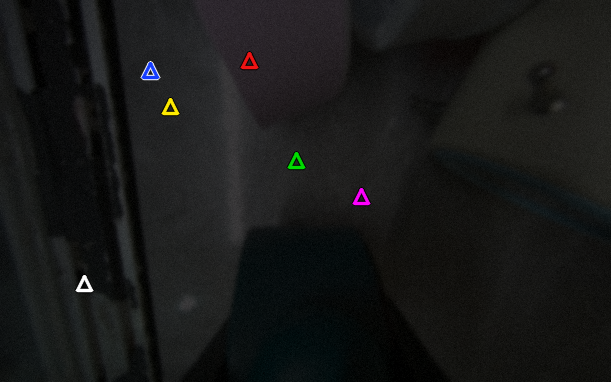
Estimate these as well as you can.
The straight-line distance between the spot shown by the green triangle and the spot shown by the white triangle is 18.5 cm.
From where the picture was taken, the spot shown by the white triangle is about 16.3 cm away.
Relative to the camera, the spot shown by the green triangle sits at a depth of 13.5 cm.
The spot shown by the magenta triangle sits 13.8 cm from the camera.
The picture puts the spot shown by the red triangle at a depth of 5.6 cm.
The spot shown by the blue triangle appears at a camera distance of 12.8 cm.
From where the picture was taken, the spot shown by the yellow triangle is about 13.2 cm away.
